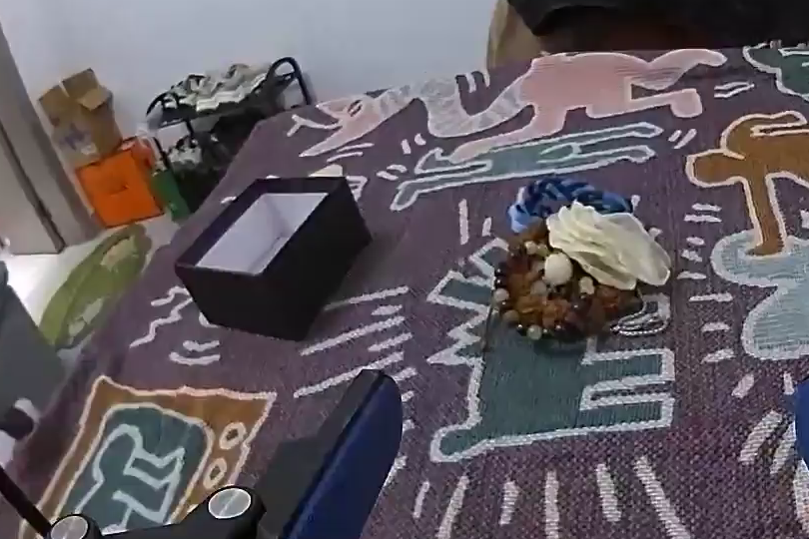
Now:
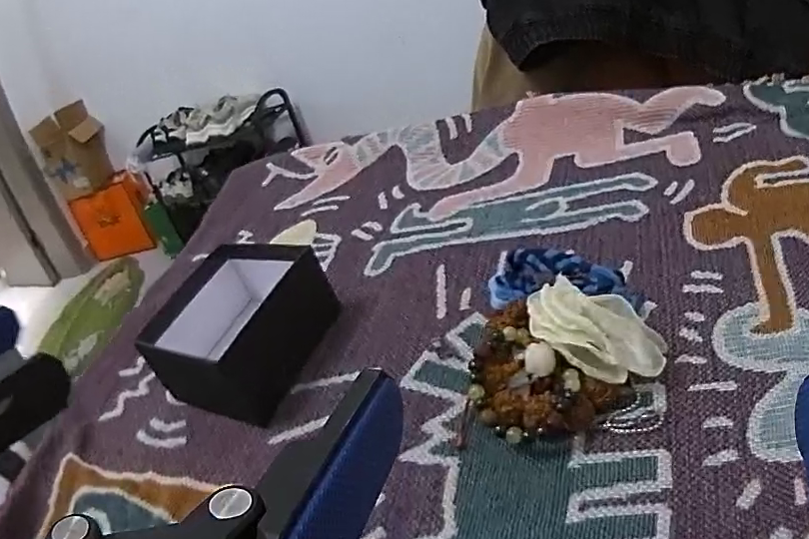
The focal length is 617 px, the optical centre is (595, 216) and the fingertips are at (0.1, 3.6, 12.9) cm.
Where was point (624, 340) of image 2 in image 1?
[633, 253]
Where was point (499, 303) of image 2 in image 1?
[519, 227]
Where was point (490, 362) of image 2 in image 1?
[514, 271]
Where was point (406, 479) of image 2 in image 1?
[434, 378]
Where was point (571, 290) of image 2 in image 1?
[587, 210]
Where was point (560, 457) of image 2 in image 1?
[575, 356]
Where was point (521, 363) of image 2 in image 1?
[541, 273]
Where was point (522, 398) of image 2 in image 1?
[542, 303]
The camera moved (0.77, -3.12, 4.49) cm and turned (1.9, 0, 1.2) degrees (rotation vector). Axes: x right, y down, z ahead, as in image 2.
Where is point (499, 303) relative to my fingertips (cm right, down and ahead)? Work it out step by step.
Same point in image 1: (519, 227)
Lens distortion: small
Without the rotation = (519, 227) rotated by (-1.9, 0, -1.2) degrees = (519, 249)
Shift in y = 249 − 303 = -54 px
Pixels from centre = 249 − 216 = 33 px
Depth = (focal length × move down − pixels from centre × move ahead) ÷ shift = (617 × (-3.12) − 33 × 4.49) ÷ (-54) = (-1925.04 − 148.17) ÷ (-54) = -2073.21 ÷ (-54) = 38.4 cm
Right of the camera = (x − centre x) × depth ÷ focal length = (499 − 595) × 38.4 ÷ 617 = -6.0 cm
Down from the camera = (y − centre y) × depth ÷ focal length = (303 − 216) × 38.4 ÷ 617 = 5.4 cm
From the fingertips = (right, down, depth) − fingertips = (-6.0, 5.4, 38.4) − (0.1, 3.6, 12.9) = (-6.1, 1.8, 25.5) cm
Between the fingers? no
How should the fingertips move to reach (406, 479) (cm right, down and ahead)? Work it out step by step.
Same point in image 1: (434, 378)
Lens distortion: too large to triangulate
Estimated depth ≈ 29.3 cm
Right of the camera ≈ -9.9 cm
Down from the camera ≈ 13.9 cm
From the fingertips = (right, down, depth) − fingertips = (-9.9, 13.9, 29.3) − (0.1, 3.6, 12.9) = (-10.0, 10.3, 16.4) cm
Between the fingers? no
